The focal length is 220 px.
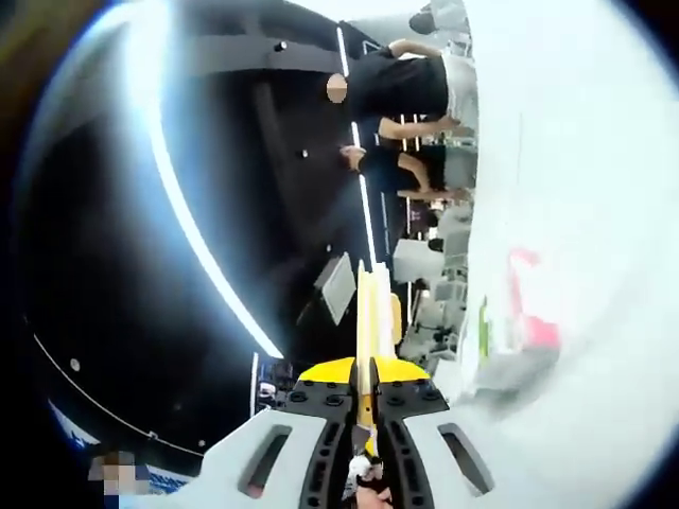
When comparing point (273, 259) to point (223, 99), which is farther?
point (273, 259)

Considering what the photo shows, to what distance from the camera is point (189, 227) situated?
51.64 inches

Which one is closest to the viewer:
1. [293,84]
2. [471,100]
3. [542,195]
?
[542,195]

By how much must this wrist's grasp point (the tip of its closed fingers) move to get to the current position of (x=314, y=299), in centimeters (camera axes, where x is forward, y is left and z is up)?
(322.6, 74.7, -58.6)

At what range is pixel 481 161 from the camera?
73.3 centimetres

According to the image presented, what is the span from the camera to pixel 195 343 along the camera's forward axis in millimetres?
1686

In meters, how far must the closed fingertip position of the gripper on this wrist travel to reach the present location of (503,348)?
0.144

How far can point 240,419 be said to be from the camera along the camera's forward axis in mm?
2074

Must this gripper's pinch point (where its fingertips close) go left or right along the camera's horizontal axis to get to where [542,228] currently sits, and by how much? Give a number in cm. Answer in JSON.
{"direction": "right", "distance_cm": 22.4}

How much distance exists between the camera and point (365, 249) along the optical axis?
455.6 cm

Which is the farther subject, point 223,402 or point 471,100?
point 223,402

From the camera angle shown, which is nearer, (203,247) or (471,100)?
(471,100)

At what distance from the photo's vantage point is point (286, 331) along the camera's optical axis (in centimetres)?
290.1

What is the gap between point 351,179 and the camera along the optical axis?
3.796 meters

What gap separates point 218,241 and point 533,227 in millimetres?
2341

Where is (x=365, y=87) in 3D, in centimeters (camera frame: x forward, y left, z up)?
(90.9, -1.4, 87.2)

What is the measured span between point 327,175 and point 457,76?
270.4 centimetres

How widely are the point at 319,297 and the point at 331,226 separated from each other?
112.3 centimetres

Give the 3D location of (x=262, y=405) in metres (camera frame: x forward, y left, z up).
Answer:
(0.775, 0.449, -0.664)

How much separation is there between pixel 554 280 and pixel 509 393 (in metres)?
0.158

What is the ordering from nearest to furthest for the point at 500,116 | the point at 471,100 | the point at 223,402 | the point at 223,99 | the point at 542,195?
the point at 542,195, the point at 500,116, the point at 471,100, the point at 223,99, the point at 223,402

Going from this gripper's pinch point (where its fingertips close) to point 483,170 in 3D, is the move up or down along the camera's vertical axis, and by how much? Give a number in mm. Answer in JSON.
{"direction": "up", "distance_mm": 379}

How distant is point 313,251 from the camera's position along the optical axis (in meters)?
3.200

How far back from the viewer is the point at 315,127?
280.4 cm

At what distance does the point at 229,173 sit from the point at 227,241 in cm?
69.5

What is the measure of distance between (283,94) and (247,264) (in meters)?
2.157

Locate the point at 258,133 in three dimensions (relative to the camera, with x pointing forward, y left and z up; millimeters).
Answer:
(2035, 1167, 1396)
